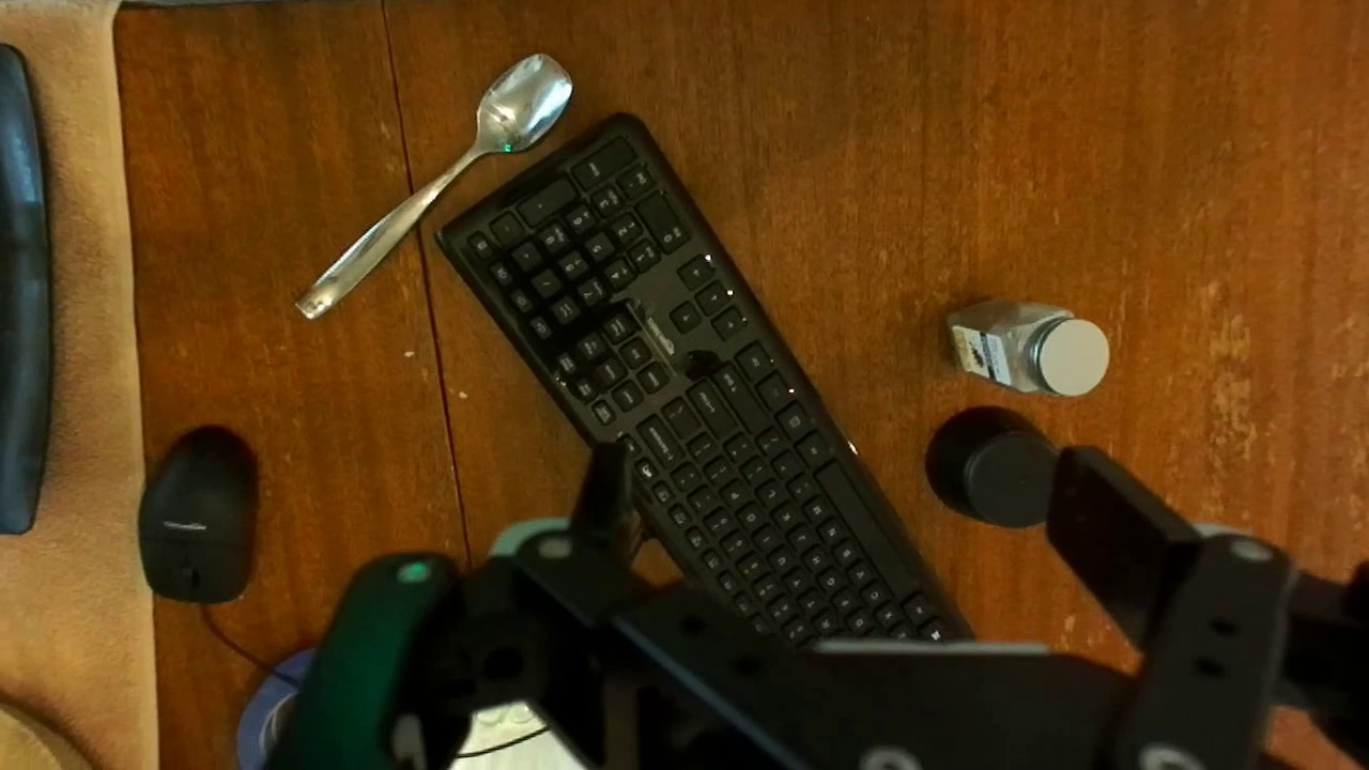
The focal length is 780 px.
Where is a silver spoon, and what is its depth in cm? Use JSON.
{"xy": [525, 99], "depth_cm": 44.0}
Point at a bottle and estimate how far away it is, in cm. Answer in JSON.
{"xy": [1033, 349], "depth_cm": 42.2}
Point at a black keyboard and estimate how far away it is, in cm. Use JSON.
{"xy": [586, 255], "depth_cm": 45.9}
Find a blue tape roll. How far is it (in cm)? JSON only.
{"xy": [259, 725], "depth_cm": 48.0}
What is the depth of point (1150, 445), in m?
0.562
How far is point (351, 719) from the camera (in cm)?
8.2
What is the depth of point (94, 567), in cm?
46.7
